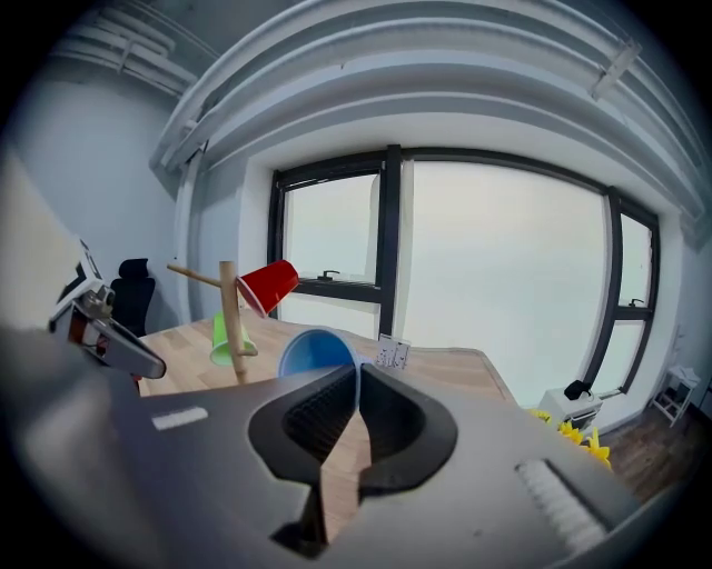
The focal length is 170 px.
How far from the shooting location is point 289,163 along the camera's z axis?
1040 millimetres

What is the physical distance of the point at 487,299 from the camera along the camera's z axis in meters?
0.821

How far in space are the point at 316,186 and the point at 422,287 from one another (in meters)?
0.995

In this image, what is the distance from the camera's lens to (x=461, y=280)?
2.849 feet

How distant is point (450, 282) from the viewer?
2.929ft

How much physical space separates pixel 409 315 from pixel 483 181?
36.08 inches

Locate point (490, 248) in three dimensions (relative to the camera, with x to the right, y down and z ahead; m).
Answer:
(0.737, -0.185, 0.793)

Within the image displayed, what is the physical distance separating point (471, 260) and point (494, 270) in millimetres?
150

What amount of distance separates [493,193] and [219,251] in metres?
1.864

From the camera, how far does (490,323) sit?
824mm

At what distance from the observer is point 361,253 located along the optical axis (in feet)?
3.513

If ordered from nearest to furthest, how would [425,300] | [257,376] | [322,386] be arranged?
1. [322,386]
2. [257,376]
3. [425,300]

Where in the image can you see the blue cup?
(316, 353)

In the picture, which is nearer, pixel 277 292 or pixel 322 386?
pixel 322 386

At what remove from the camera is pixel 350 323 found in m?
1.110

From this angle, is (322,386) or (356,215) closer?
(322,386)

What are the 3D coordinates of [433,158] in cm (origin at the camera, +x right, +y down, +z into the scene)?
(44.4, -73.0, 81.8)

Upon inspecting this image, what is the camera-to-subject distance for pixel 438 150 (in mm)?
773
